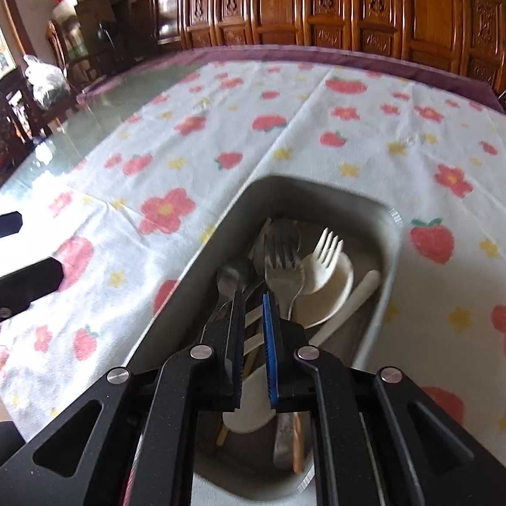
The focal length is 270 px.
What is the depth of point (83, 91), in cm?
113.1
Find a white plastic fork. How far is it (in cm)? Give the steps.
Location: (320, 264)
Edge pixels: (303, 287), (338, 238)
Size in the image = √((338 − 303)² + (287 − 238)²) = 60 px
Real size ≈ 4.1 cm
Depth = focal length × real size / size in the image = 270 × 4.1 / 60 = 18.4 cm
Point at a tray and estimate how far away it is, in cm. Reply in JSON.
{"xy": [368, 226], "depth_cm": 19.4}
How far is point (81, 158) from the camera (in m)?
0.415
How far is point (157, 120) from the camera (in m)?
0.432
